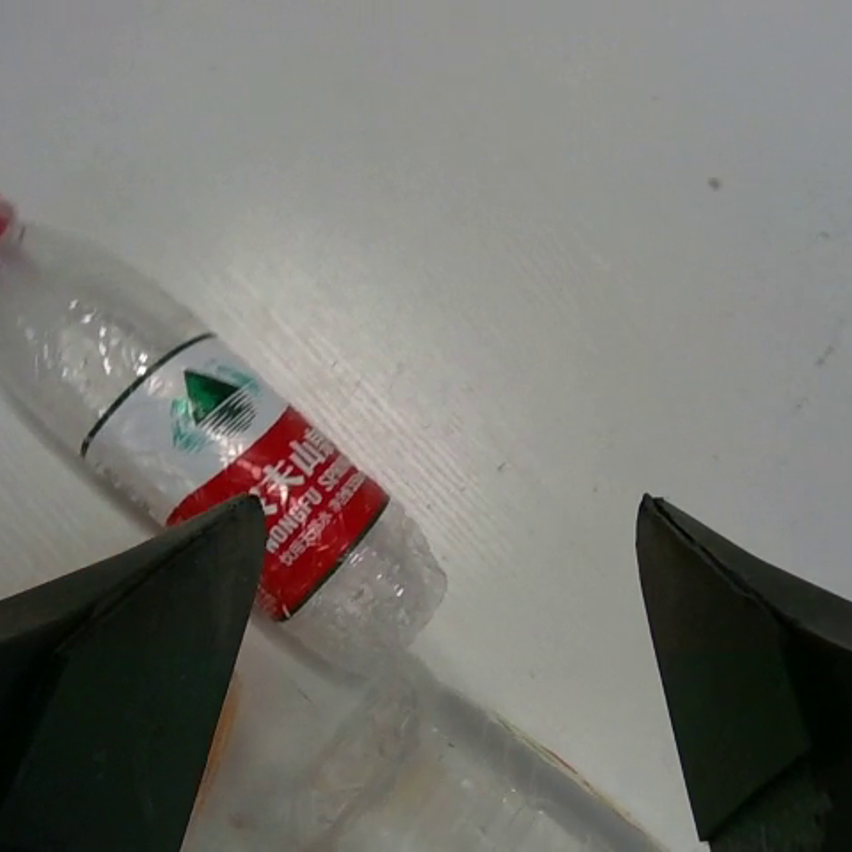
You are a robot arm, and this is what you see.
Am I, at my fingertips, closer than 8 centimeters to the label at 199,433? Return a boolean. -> False
